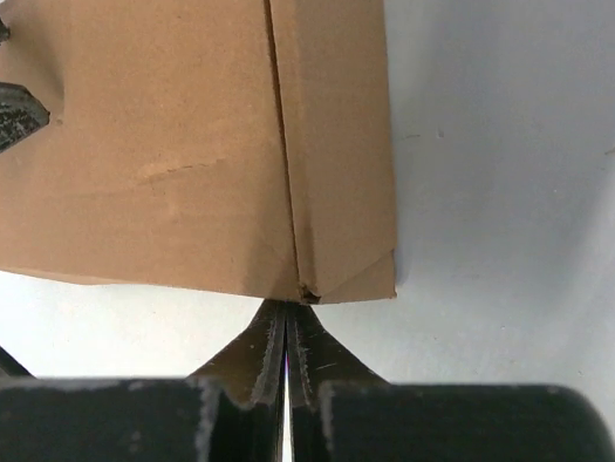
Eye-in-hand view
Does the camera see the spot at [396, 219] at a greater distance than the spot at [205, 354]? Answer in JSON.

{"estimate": false}

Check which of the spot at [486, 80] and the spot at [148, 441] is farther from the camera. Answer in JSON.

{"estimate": "spot at [486, 80]"}

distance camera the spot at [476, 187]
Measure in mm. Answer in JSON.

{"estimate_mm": 132}

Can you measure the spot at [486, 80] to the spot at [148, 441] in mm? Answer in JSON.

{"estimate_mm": 123}

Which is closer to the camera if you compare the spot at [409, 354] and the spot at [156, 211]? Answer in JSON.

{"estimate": "spot at [156, 211]"}

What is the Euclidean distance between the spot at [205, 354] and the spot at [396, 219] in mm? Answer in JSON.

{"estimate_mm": 117}

